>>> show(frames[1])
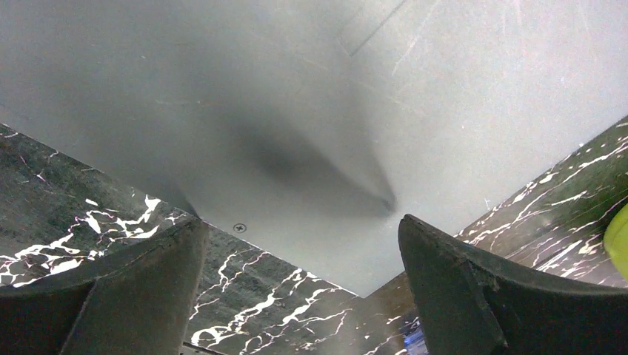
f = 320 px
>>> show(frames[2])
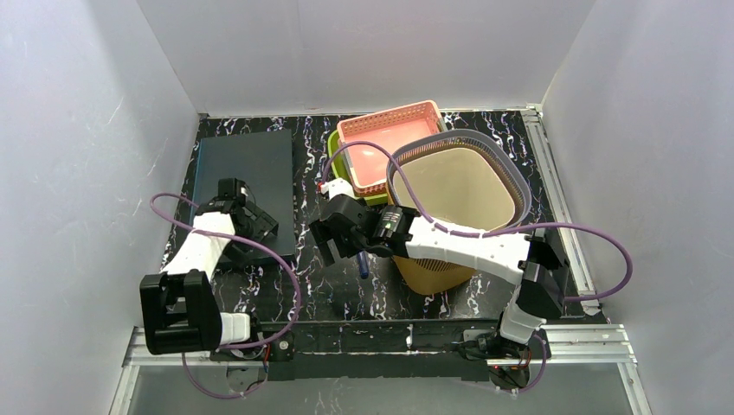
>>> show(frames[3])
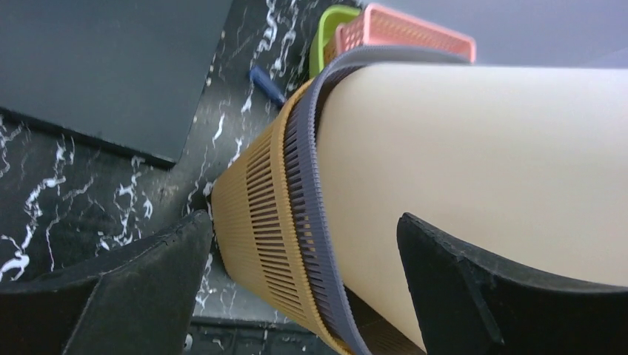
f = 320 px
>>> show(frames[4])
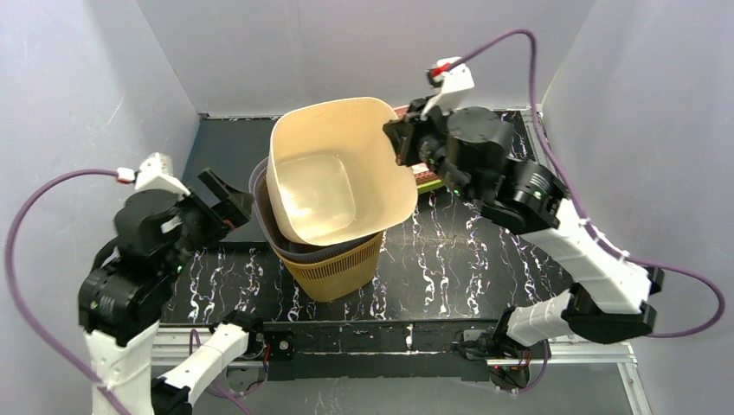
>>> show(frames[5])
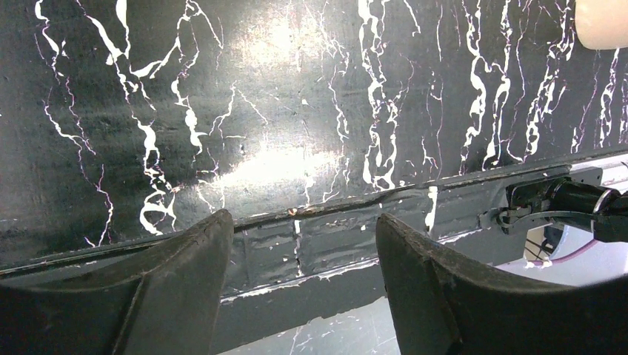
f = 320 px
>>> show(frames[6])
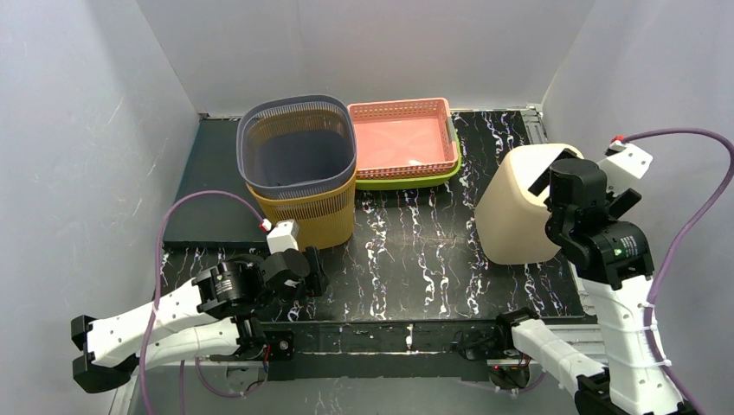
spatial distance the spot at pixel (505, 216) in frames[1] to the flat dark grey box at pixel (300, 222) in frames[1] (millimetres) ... 163
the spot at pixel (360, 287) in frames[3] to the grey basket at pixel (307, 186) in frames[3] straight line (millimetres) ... 85
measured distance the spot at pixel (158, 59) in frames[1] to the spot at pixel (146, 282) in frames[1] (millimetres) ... 96
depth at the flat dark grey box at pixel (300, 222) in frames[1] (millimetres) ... 209
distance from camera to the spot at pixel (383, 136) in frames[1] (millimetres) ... 179
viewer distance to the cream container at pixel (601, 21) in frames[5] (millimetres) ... 408
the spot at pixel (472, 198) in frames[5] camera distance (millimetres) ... 399
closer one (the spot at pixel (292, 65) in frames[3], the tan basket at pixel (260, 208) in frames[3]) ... tan basket at pixel (260, 208) in frames[3]
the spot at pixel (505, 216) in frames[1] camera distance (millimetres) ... 247
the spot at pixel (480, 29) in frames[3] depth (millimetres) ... 794
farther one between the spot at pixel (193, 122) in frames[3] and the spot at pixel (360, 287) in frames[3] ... spot at pixel (193, 122) in frames[3]
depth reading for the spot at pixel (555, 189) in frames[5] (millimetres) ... 434
